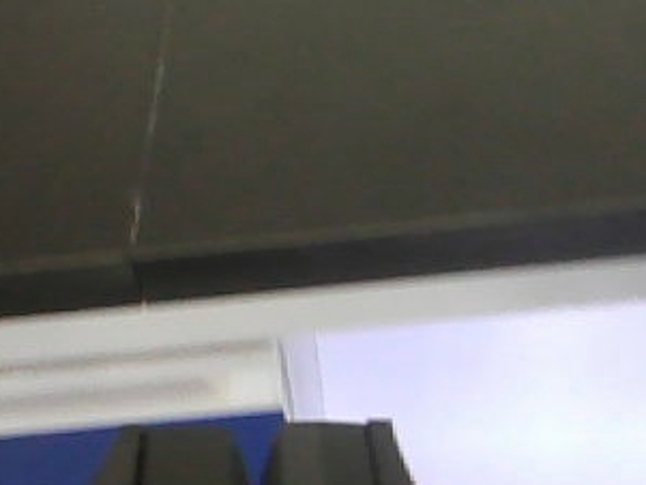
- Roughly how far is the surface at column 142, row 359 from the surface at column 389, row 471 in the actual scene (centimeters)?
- 33.3 centimetres.
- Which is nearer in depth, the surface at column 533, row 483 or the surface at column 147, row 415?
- The surface at column 147, row 415.
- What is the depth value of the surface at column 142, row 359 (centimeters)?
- 43.2 centimetres.
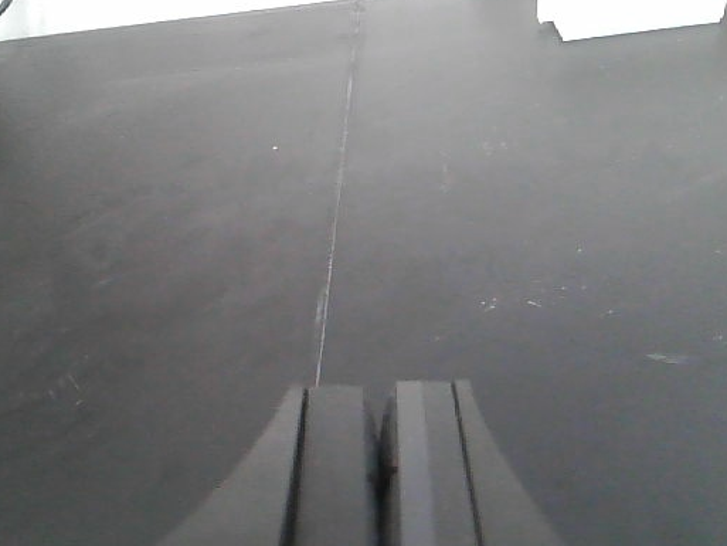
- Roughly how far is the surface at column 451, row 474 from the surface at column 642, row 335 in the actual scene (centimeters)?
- 23.8 centimetres.
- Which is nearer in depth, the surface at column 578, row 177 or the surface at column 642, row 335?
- The surface at column 642, row 335.
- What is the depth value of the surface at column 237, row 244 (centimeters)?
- 40.4 centimetres.
